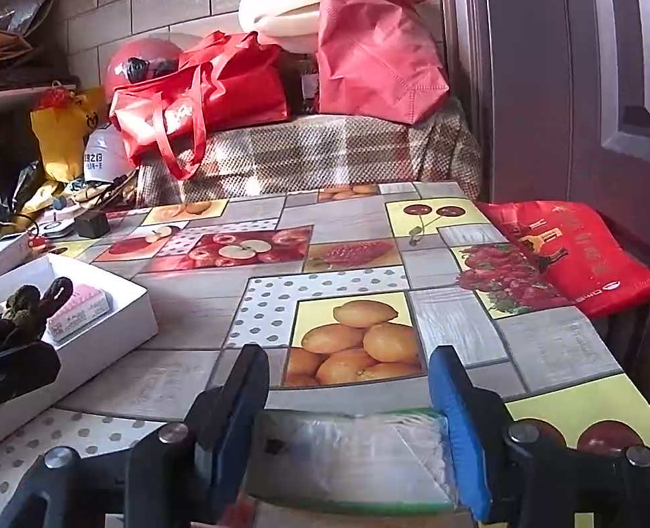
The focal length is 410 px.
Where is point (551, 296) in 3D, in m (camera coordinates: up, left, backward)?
(-0.029, -0.192, -0.312)

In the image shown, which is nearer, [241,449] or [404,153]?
[241,449]

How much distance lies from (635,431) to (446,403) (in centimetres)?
17.1

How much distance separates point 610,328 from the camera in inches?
21.00

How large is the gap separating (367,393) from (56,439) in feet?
0.732

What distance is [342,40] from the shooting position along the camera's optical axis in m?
0.714

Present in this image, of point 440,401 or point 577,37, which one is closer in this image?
point 440,401

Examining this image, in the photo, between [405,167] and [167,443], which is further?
[405,167]

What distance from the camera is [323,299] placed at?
1.244 feet

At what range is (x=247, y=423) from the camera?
3.84 inches

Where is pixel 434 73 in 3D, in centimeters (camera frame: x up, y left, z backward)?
(34.7, -19.6, -67.3)

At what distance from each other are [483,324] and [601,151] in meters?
0.541

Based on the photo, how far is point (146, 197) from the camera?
89.2cm

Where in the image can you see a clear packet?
(354,453)

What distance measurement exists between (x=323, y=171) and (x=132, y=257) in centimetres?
42.2

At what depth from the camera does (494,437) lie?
0.076 m

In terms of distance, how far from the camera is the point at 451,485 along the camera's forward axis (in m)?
0.083

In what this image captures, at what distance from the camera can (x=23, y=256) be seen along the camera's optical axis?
57.9cm
